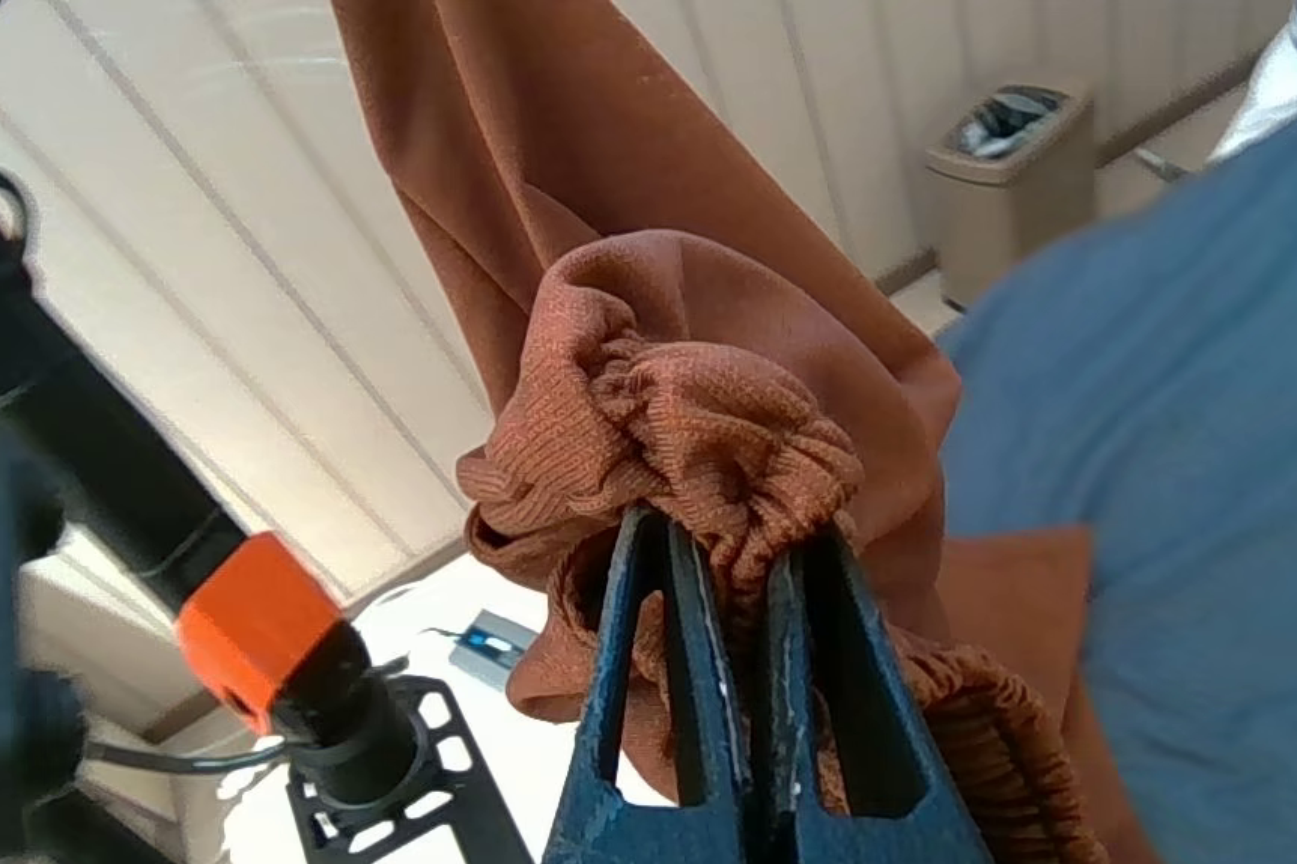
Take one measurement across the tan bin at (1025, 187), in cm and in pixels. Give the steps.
Physical size ≈ 26.2 cm
Opposite edges: (931, 200), (1092, 178)
Apparent size = sqrt((1092 - 931)^2 + (200 - 178)^2) = 162 px
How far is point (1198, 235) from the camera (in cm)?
70.7
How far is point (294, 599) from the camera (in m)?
0.621
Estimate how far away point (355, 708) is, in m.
0.695
